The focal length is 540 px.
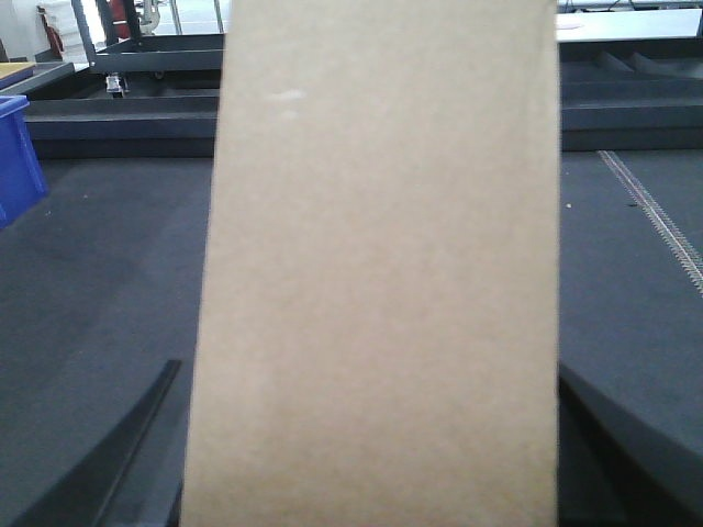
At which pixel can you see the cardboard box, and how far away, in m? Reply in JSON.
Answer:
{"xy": [379, 276], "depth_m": 0.079}

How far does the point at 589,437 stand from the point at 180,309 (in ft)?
2.044

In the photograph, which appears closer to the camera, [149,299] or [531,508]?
[531,508]

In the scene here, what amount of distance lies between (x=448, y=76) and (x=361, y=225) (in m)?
0.026

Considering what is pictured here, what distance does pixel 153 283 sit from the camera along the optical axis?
70.6 centimetres

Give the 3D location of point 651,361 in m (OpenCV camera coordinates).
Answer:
(0.290, 0.112, 0.528)

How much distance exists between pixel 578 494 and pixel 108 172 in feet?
3.540

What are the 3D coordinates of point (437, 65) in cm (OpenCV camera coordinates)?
(1.3, -2.7, 8.2)

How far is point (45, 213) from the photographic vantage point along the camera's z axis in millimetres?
889

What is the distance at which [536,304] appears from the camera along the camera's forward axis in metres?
0.078

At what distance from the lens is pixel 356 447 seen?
0.078 m

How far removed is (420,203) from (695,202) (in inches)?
33.37

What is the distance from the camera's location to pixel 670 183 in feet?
2.799

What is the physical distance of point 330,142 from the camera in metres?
0.081

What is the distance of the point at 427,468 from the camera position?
0.077 metres

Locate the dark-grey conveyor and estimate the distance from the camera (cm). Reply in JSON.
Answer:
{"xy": [100, 253], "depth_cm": 77.8}

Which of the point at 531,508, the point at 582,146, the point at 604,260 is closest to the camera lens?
the point at 531,508

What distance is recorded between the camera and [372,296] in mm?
79

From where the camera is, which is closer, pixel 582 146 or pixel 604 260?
pixel 604 260
